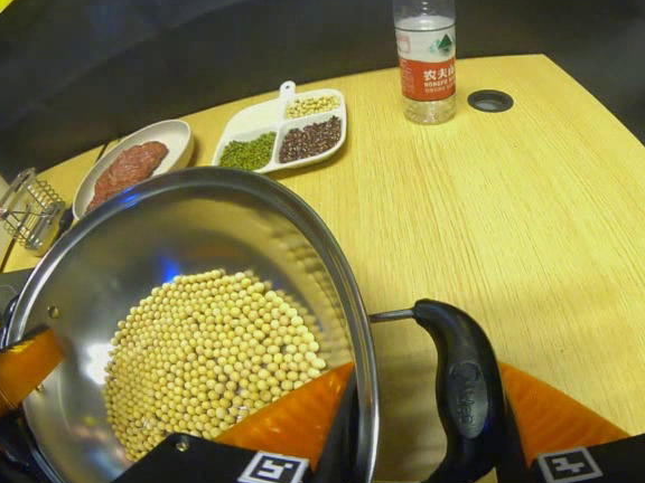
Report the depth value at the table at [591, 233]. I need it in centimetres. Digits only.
22.1
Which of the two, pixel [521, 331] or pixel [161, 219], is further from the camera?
pixel [161, 219]
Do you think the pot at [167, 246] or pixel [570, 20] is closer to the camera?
pot at [167, 246]
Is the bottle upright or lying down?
The bottle is standing upright on the table.
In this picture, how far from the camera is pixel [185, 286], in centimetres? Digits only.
25.1
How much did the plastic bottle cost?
I can't tell the bottle's price from this photo.
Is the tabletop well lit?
Yes, it's brightly lit.
